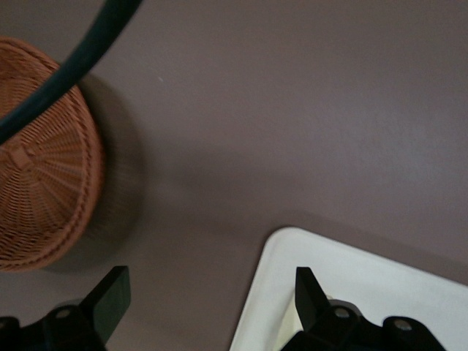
In this picture, the basket near (44, 183) is left of the gripper or right?
The basket near (44, 183)? left.

How far forward along the gripper's axis does the basket near (44, 183) sit relative to the gripper's fingertips?
22.8 centimetres ahead.

Vertical offset of the basket near (44, 183) w.r.t. gripper axis, gripper frame.
Just 0.9 centimetres up.

